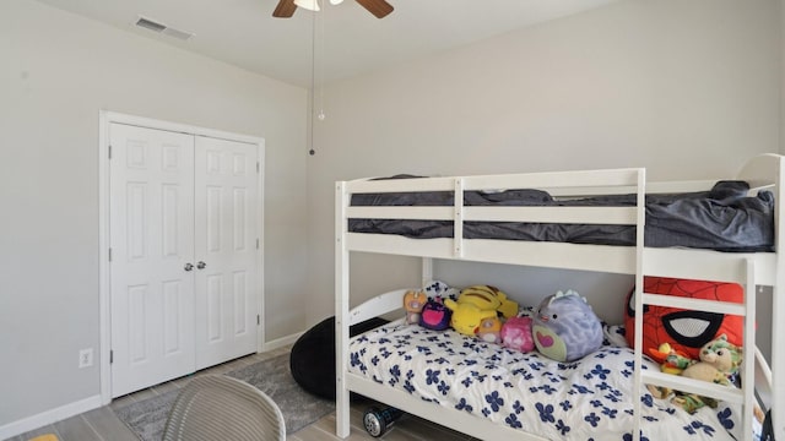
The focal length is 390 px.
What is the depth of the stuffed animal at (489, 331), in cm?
233.4
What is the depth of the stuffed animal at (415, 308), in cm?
272.1
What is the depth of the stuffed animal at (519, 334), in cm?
217.8
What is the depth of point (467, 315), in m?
2.455
